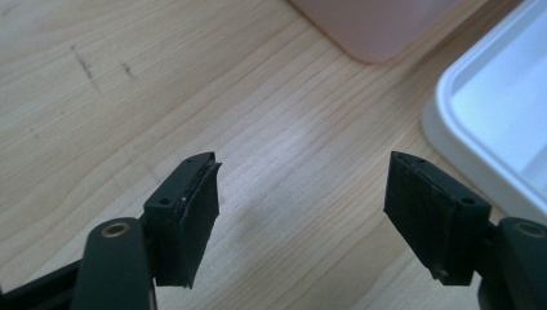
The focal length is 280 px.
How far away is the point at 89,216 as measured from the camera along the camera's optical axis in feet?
0.491

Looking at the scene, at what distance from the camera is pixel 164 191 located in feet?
0.245

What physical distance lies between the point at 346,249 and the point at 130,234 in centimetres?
11.0

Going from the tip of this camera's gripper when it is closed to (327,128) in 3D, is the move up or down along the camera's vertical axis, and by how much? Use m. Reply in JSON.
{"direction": "up", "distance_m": 0.023}

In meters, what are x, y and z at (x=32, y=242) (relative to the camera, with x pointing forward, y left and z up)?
(0.146, 0.127, -0.046)

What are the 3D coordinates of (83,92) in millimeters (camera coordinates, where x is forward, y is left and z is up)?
(171, 117, 39)

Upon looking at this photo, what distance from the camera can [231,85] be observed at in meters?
0.171

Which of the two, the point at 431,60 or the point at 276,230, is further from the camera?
the point at 431,60

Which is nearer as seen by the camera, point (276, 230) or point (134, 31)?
point (276, 230)

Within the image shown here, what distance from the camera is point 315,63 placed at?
17.5cm

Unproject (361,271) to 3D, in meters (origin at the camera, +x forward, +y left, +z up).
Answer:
(0.140, -0.044, -0.059)

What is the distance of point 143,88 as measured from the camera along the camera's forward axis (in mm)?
171

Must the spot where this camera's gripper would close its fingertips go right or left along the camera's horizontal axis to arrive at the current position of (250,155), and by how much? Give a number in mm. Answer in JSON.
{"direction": "left", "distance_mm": 22}

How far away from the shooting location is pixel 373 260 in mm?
142

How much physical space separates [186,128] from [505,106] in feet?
0.621

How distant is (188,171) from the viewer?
3.35 inches

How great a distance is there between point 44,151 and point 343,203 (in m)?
0.172

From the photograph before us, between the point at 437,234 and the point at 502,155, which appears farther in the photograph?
the point at 502,155

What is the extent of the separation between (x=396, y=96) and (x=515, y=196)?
7.7 cm

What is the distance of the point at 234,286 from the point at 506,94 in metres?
0.192

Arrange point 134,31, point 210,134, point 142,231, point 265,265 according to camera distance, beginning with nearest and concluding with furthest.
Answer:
point 142,231 → point 265,265 → point 210,134 → point 134,31

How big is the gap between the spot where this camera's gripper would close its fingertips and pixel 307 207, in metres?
0.042

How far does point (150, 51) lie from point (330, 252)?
6.42 inches

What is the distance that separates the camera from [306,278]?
0.459ft

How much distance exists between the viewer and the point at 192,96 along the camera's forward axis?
16.9 centimetres

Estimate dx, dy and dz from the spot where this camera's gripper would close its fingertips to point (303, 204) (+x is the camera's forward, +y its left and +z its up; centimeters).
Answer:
(3.7, -0.6, -1.9)

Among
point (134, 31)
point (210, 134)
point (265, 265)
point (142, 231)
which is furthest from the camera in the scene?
point (134, 31)
